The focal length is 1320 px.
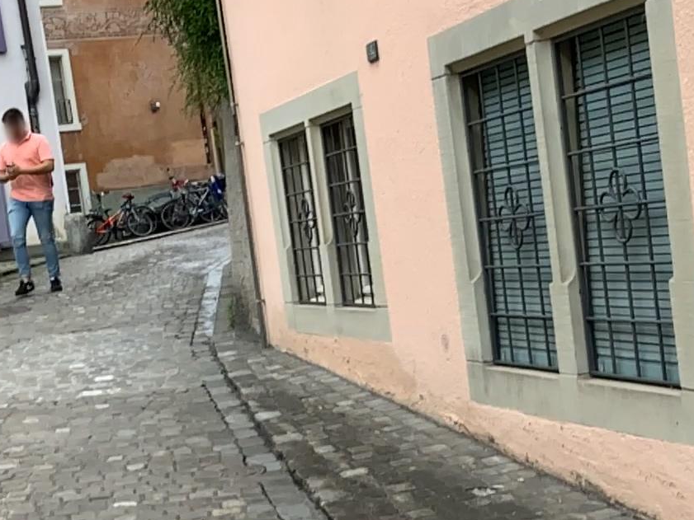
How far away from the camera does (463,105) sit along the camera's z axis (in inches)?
197

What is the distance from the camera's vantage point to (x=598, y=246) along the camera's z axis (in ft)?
13.7

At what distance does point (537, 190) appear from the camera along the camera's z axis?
14.8 ft

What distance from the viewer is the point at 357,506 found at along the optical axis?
15.2 ft

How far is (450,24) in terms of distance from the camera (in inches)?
190

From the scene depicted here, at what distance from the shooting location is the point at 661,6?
3.60 m
